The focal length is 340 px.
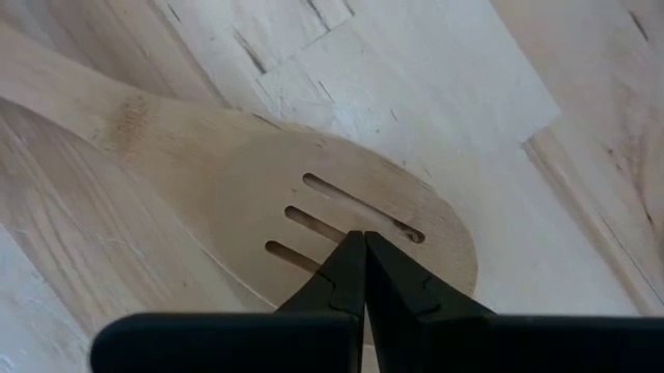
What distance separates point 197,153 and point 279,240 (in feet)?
0.124

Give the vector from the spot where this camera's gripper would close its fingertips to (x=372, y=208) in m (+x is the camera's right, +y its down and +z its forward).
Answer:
(0.003, -0.012, 0.002)

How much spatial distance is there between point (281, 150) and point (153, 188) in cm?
4.1

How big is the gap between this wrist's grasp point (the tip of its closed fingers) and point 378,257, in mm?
28

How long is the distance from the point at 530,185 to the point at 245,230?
10.0cm

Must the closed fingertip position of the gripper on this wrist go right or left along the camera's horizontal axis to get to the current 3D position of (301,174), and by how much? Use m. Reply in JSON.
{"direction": "left", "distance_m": 0.021}

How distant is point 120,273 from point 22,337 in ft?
0.117

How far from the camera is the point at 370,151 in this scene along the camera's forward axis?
0.111 meters

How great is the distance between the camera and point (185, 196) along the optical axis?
0.345ft

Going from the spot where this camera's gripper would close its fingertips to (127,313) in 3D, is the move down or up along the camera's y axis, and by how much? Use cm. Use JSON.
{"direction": "down", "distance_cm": 2.1}

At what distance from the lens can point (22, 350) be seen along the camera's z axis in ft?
0.342

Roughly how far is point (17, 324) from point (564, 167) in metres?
0.189

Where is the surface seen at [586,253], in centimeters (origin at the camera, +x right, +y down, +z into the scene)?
(9.2, 2.4, 12.1)

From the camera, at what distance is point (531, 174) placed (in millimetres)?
119

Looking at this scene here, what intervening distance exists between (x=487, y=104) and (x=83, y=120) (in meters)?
0.132

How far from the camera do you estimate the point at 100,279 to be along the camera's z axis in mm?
105

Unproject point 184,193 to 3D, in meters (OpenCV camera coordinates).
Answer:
(-0.046, 0.002, 0.105)

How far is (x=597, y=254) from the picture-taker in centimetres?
12.1

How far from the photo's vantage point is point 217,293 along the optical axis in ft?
0.355

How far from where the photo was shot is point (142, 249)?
0.105 metres

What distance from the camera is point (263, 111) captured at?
0.111 metres

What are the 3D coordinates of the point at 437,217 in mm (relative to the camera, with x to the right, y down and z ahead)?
(35, 10, 112)
